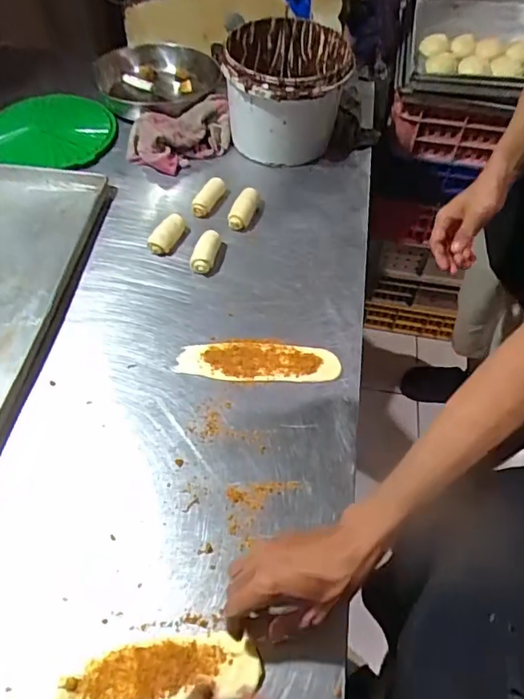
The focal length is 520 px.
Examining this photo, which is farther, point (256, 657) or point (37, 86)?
point (37, 86)

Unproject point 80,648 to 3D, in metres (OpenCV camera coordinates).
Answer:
(-0.180, 0.297, 0.517)

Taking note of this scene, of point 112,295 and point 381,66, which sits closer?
point 112,295

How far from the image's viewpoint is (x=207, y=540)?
580mm

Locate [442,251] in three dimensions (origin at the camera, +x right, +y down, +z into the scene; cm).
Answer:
(26.7, -14.5, 77.0)

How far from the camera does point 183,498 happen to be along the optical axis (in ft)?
1.994

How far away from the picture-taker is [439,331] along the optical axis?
174.6 cm

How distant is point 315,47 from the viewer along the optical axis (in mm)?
978

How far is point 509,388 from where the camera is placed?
1.375ft

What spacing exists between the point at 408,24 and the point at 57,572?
4.504ft

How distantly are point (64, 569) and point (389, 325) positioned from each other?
1391 mm

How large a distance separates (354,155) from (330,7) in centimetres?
33.2

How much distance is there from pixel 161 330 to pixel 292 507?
308 mm

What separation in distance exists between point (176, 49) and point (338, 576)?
3.447 feet

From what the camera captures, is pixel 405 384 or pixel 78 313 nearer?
pixel 78 313

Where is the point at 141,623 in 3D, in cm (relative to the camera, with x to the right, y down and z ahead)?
(-12.3, 27.9, 53.2)

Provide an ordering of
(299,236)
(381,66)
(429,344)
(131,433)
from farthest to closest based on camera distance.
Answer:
(429,344) → (381,66) → (299,236) → (131,433)

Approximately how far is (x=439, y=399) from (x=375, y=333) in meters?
0.318

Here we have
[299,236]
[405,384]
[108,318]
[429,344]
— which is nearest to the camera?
[108,318]

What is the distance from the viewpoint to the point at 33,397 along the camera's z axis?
68.5 cm

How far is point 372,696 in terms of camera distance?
43.46 inches

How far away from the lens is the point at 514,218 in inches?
32.81

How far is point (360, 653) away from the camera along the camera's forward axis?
3.873 ft
